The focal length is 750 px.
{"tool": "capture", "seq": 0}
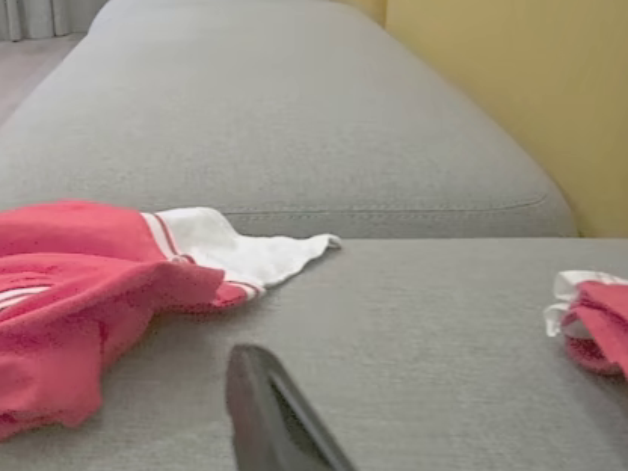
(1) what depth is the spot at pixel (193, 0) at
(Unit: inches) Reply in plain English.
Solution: The depth of the spot at pixel (193, 0) is 64.7 inches.
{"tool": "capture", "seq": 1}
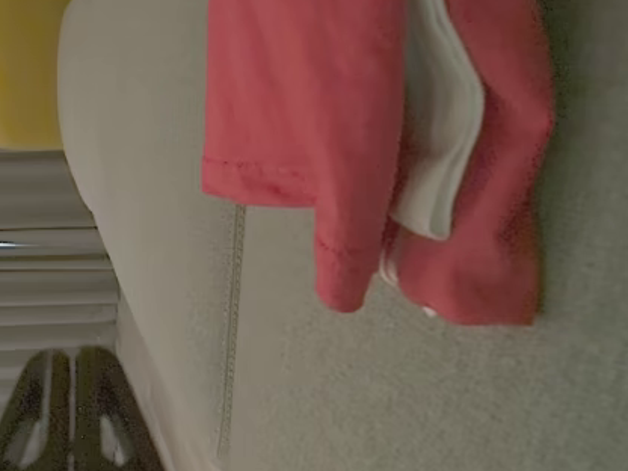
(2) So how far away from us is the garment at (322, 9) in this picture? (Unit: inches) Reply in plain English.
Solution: In camera coordinates, the garment at (322, 9) has a depth of 7.2 inches.
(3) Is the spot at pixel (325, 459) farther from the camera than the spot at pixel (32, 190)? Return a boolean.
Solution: False
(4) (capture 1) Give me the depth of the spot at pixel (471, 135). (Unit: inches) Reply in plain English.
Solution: From the lens, the spot at pixel (471, 135) is about 7.3 inches away.
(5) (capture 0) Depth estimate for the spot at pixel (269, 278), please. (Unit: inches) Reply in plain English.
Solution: The photo places the spot at pixel (269, 278) at a depth of 15.7 inches.
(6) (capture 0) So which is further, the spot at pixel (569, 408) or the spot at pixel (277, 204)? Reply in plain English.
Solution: For the spot at pixel (569, 408) versus the spot at pixel (277, 204), the deeper object is the spot at pixel (277, 204).
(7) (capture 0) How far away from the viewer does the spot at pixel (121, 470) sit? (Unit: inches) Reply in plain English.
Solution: The camera sees the spot at pixel (121, 470) at a depth of 9.7 inches.
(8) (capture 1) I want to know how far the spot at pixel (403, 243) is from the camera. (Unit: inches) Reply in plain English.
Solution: The spot at pixel (403, 243) has a depth from the camera of 8.0 inches.
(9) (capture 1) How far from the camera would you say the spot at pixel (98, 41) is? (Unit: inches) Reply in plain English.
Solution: The camera's distance to the spot at pixel (98, 41) comes out to 49.3 inches.
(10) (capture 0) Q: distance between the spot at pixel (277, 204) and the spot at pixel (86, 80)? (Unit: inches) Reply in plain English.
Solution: Taking depth into account, the spot at pixel (277, 204) and the spot at pixel (86, 80) are 17.6 inches apart.
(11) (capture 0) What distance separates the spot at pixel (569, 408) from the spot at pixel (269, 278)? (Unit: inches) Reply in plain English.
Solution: In the real scene, the spot at pixel (569, 408) and the spot at pixel (269, 278) are separated by 5.8 inches, point to point.
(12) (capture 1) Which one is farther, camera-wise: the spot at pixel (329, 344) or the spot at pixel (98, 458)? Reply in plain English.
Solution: Of the two, the spot at pixel (329, 344) and the spot at pixel (98, 458), the farther is the spot at pixel (329, 344).
